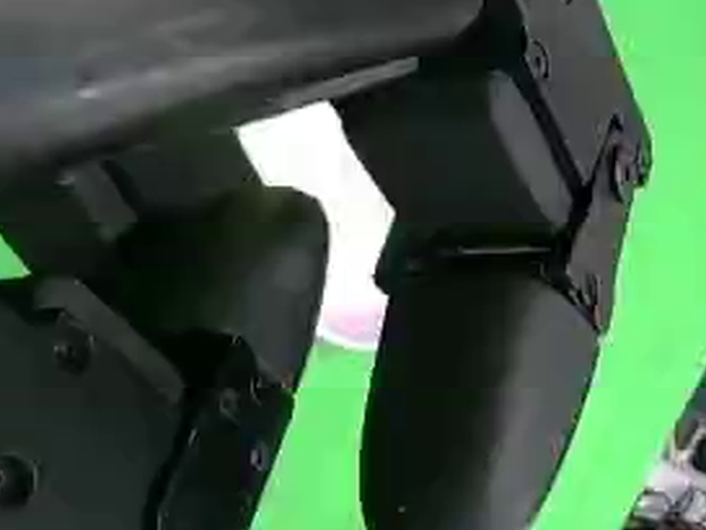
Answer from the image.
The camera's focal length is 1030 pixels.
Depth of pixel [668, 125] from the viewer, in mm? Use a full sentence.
Along the camera's viewing axis, pixel [668, 125] is 620 millimetres out.

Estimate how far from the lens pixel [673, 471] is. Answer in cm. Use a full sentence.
The estimated depth of pixel [673, 471] from the camera is 252.7 centimetres.

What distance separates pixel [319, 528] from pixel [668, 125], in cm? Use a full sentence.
The straight-line distance between pixel [319, 528] and pixel [668, 125] is 34.9 centimetres.

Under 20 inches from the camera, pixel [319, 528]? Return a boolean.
true

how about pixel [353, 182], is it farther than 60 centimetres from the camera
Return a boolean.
false

